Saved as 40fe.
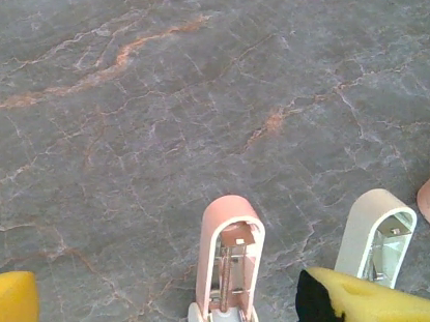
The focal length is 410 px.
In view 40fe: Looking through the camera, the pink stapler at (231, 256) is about 163 millimeters away.
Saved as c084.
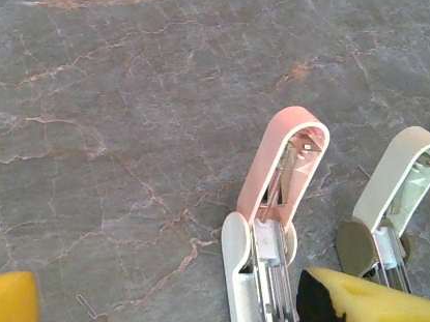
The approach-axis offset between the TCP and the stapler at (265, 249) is 80 millimeters.
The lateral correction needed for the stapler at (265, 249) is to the right.
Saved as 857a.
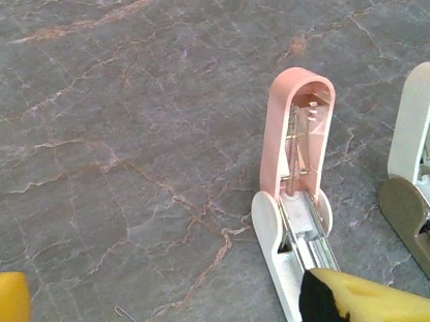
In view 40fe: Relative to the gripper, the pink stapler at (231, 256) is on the right.
